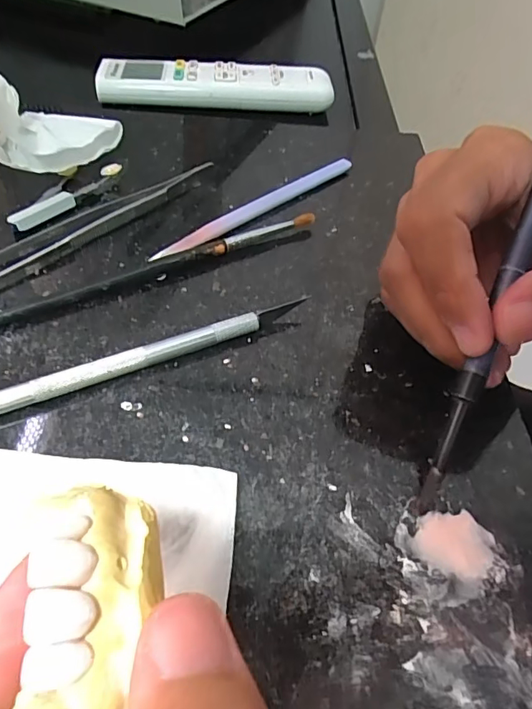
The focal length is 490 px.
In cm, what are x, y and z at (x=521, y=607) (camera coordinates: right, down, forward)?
(7.4, 7.3, 14.3)

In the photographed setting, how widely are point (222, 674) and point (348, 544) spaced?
0.271 feet

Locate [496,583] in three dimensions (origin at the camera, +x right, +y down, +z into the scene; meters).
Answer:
(0.068, 0.068, 0.147)

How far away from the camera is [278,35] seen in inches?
22.35

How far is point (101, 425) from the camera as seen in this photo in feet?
0.555

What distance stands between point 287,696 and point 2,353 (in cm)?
15.0

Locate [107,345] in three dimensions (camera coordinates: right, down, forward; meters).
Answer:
(-0.063, -0.004, 0.191)

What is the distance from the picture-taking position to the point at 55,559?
77 millimetres

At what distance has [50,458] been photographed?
157 millimetres

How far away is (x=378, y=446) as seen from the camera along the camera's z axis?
0.173 m

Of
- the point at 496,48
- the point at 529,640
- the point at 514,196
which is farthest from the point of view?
the point at 496,48

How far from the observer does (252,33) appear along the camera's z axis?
516 mm

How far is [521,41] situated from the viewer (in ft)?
3.312

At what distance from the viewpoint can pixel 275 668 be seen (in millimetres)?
129

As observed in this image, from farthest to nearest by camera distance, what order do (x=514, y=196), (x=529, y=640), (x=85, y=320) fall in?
(x=85, y=320) > (x=514, y=196) > (x=529, y=640)

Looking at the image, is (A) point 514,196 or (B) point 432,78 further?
(B) point 432,78

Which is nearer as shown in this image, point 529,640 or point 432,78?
point 529,640

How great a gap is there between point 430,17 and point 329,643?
112.9 cm

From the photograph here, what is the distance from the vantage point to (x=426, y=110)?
3.439 feet

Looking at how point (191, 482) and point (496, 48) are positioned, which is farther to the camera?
point (496, 48)

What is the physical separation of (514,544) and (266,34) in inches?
22.56

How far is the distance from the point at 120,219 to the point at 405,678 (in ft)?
0.697

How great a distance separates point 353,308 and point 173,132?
0.173m
